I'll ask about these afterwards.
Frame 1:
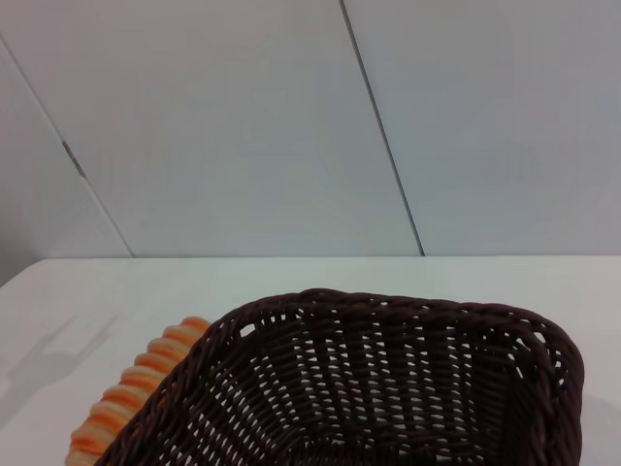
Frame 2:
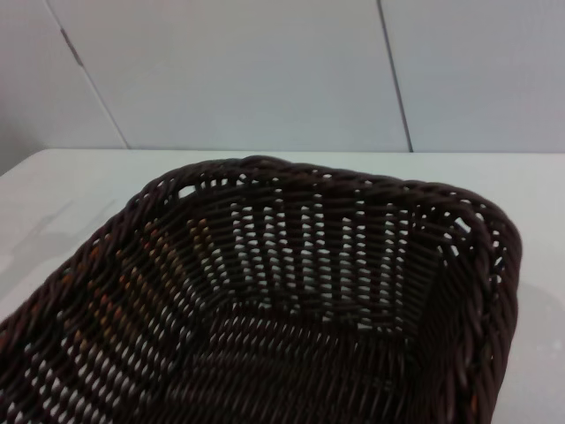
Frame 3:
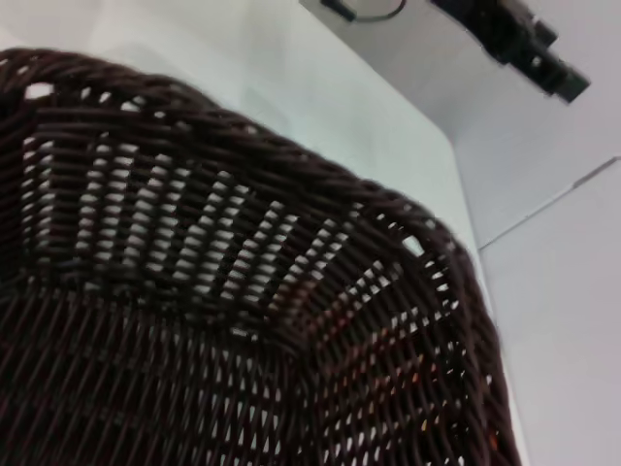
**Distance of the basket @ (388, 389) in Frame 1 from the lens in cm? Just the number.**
31.2

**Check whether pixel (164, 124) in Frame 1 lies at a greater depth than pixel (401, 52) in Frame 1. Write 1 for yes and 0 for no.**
1

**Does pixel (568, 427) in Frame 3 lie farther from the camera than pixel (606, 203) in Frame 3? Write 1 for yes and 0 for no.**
0

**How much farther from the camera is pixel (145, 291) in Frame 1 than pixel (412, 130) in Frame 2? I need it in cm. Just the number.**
17.1

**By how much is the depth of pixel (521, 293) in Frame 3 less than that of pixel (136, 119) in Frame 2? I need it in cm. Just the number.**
7.8

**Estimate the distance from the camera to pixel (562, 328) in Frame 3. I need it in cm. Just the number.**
45.0

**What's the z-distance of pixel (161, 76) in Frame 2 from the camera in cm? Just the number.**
51.4

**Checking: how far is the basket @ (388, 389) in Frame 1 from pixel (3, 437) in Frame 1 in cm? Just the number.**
32.9

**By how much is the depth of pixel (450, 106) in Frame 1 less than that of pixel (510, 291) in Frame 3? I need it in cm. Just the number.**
14.4

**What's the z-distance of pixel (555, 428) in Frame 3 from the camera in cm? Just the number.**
41.2

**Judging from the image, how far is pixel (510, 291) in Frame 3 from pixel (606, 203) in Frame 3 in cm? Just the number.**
10.7

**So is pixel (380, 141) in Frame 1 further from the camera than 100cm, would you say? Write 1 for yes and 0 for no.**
0

